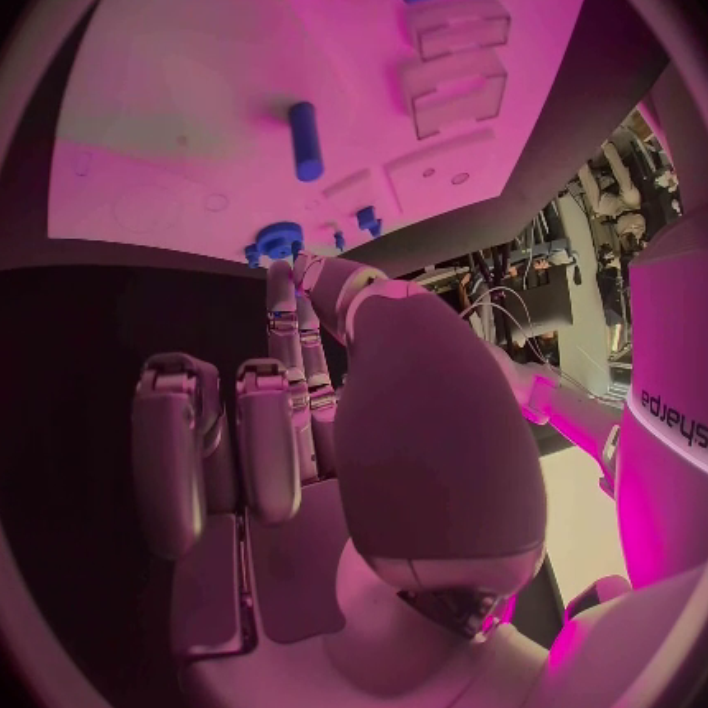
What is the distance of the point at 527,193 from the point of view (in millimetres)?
275

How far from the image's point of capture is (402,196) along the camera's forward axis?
23.4 cm

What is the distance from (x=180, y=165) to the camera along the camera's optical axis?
0.10 meters

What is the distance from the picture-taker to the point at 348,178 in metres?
0.19

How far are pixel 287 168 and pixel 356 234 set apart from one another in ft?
0.57

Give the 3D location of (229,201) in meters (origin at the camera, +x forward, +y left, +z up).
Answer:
(0.165, 0.114, 0.110)

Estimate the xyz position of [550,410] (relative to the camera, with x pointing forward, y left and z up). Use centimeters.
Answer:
(37.4, -43.9, -10.5)

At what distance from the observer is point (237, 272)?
0.33 m

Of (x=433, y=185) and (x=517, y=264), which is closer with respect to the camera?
(x=433, y=185)

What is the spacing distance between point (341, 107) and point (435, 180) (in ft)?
0.46

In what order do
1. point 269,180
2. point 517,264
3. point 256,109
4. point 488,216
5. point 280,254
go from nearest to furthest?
1. point 256,109
2. point 269,180
3. point 280,254
4. point 488,216
5. point 517,264

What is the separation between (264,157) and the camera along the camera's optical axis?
0.13 meters

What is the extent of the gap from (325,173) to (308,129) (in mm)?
82

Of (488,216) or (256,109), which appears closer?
(256,109)

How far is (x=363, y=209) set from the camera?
0.24m

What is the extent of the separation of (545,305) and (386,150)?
1578 millimetres

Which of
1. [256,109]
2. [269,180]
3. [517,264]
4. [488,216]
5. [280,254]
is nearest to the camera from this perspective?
[256,109]

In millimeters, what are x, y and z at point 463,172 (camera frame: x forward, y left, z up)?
(196, -121, 161)

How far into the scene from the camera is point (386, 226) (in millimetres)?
308

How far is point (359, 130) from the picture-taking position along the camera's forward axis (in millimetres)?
135

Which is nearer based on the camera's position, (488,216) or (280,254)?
(280,254)

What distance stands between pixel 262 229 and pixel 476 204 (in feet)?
1.08

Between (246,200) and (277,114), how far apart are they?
8.6 cm
